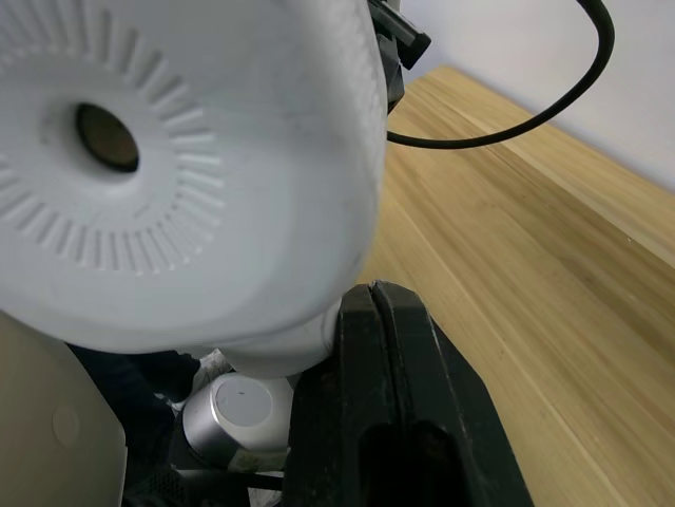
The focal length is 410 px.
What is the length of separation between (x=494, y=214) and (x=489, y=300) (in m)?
0.113

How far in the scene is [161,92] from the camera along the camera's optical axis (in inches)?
1.91

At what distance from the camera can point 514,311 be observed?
0.391 meters

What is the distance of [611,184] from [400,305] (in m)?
0.476

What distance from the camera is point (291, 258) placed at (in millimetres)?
56

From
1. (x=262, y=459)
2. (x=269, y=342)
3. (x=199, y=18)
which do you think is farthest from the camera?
(x=262, y=459)

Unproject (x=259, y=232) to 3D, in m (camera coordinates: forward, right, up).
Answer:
(0.055, -0.010, 0.003)

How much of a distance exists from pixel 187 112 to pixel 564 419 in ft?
1.222

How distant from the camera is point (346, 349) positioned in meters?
0.065

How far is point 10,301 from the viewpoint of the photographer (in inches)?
2.39

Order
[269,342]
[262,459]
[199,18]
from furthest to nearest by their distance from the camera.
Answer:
[262,459], [269,342], [199,18]

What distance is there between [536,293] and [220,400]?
1.015ft

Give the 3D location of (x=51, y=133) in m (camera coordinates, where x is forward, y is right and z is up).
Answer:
(0.056, -0.040, 0.017)

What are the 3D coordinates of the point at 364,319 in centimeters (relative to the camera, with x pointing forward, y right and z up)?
(7.1, 0.5, -1.1)

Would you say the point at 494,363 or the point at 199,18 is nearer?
the point at 199,18

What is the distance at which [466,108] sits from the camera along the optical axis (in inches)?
24.01

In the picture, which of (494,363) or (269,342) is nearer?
(269,342)

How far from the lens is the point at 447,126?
595 millimetres

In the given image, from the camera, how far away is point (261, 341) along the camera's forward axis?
0.215 feet

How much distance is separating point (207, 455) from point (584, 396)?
0.320 meters

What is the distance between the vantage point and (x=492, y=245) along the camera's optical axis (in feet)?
1.456

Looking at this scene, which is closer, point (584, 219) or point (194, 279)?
point (194, 279)
